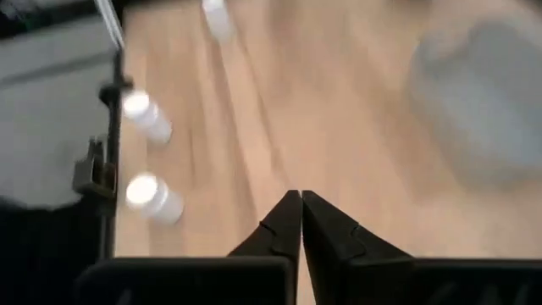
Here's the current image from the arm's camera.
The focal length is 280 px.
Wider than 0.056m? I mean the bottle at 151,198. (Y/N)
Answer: N.
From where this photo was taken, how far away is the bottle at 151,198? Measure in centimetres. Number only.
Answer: 29.6
